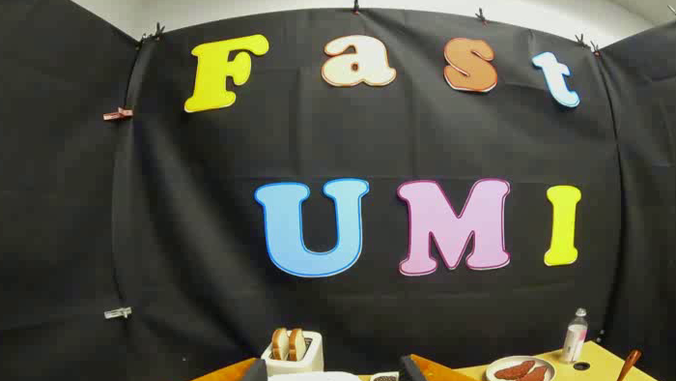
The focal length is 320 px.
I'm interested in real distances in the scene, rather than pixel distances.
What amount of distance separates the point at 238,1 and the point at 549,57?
3.988 ft

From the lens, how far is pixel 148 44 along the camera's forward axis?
37.11 inches

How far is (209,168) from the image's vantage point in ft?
2.92

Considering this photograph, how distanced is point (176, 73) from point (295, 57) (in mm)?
430

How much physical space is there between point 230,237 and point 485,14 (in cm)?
130.3

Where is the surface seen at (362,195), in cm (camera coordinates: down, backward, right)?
(1.6, -87.8, 7.0)

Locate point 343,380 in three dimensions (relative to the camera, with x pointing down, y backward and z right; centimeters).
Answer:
(39.3, -46.7, 1.3)

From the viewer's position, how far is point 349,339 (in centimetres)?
82.1

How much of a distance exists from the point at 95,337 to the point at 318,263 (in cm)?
74.5

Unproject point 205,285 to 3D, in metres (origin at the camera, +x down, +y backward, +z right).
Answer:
(0.322, -0.835, -0.406)

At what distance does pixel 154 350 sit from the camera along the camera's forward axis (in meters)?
0.75

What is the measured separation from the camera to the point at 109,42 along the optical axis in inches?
29.90

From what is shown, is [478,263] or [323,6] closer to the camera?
[478,263]

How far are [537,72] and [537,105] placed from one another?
0.531 feet

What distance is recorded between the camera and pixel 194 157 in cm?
89.5

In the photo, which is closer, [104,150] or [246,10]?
[104,150]

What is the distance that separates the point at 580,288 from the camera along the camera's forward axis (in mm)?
794

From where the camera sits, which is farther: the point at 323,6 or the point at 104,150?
the point at 323,6

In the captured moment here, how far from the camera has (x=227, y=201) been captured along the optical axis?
0.88m

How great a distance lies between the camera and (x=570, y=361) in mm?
568

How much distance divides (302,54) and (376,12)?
13.50 inches
